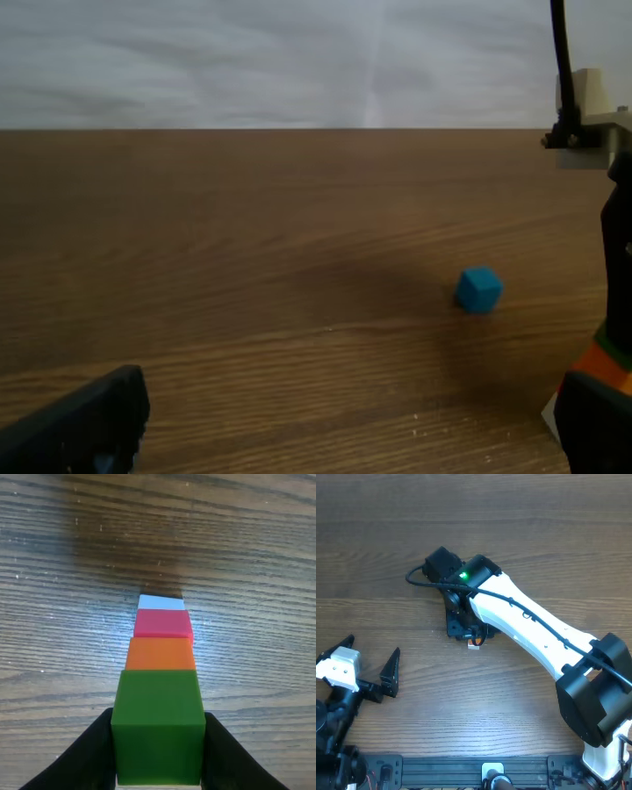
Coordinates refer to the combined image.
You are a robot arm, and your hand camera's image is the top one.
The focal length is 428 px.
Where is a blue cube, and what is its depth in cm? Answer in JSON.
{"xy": [479, 289], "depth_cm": 35.3}
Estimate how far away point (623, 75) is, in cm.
75.1
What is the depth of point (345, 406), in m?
0.279
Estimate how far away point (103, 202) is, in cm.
43.0
